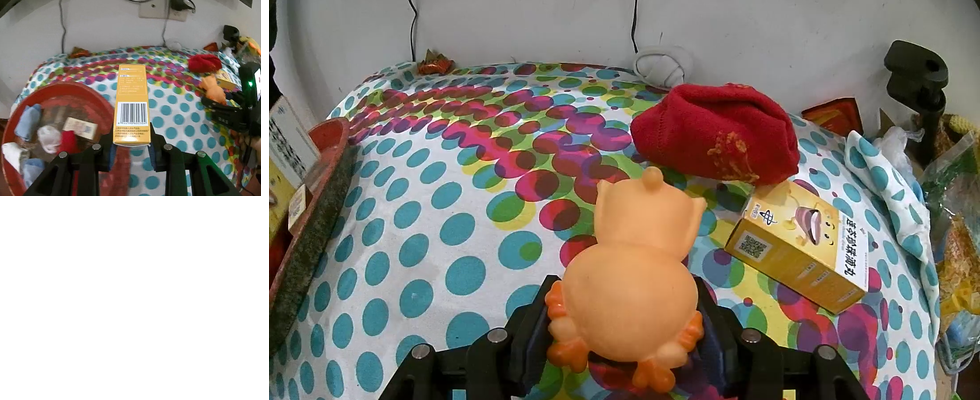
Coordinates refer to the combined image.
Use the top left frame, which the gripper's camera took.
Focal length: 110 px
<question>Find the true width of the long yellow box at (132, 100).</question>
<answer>2.8 cm</answer>
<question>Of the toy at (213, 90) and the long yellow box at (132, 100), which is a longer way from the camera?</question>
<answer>The toy</answer>
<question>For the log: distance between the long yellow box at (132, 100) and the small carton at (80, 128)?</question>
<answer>12.5 cm</answer>
